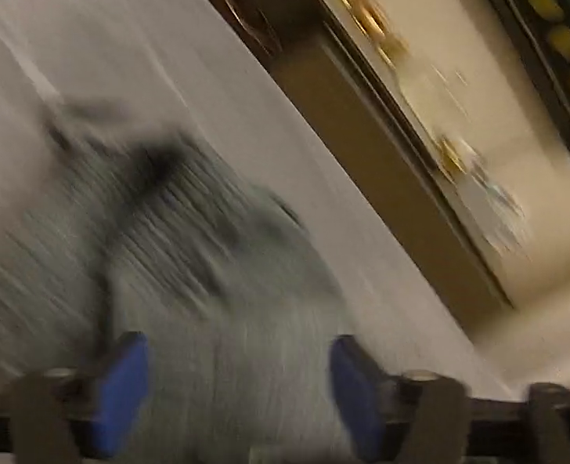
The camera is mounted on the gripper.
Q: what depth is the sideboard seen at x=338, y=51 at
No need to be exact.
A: 1483 millimetres
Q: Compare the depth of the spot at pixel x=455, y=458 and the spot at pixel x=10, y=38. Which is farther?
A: the spot at pixel x=10, y=38
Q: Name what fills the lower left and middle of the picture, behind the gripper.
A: Rumpled grey-green fabric
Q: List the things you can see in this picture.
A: A heap of grey-green fabric, a greyish floor, a brown sideboard with blurry items on top, a pale wall, part of a dark object on the wall, and dark gripper parts with blue pads.
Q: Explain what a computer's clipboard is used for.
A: It temporarily holds copied or cut data so that it can be pasted somewhere else.
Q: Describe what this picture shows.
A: A blurry, tilted view shows a gripper with blue pads in front of crumpled grey-green fabric, with a brown sideboard holding assorted items against a pale wall at the upper right.
